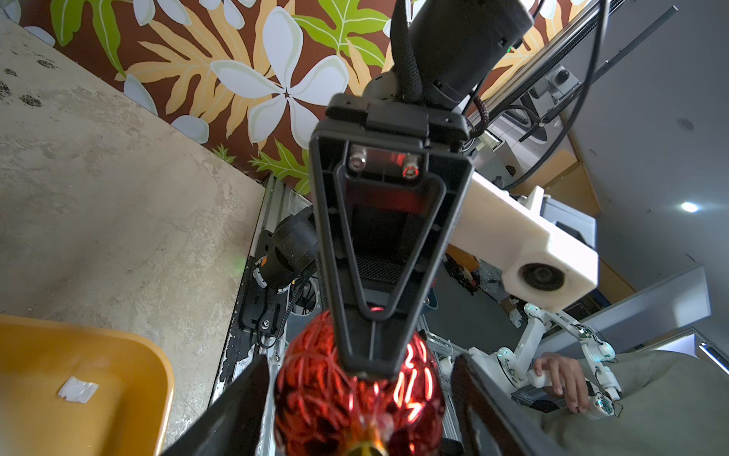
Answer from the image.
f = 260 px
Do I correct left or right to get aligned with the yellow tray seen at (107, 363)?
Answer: left
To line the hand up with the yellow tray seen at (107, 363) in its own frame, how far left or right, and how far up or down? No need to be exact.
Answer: 23 centimeters left, then 12 centimeters down
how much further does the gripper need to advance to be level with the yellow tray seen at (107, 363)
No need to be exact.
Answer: 9 centimeters
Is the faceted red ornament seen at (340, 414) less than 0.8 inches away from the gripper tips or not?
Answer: no
